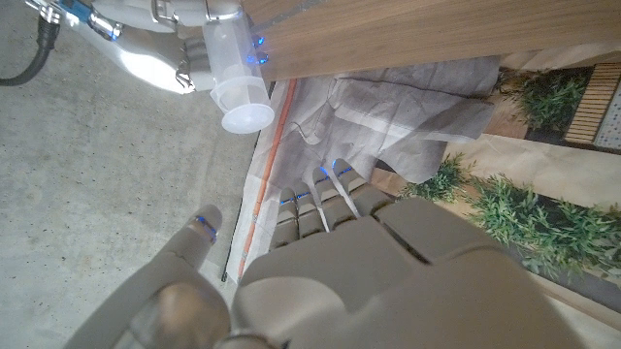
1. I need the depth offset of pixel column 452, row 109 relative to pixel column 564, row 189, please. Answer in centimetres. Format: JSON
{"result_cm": 13}
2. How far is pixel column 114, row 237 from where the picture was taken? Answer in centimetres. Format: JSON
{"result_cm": 72}
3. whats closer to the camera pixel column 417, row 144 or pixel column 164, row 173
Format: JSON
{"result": "pixel column 417, row 144"}
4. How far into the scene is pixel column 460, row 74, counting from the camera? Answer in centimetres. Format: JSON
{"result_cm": 46}
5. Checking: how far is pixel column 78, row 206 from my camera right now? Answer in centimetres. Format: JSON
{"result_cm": 64}
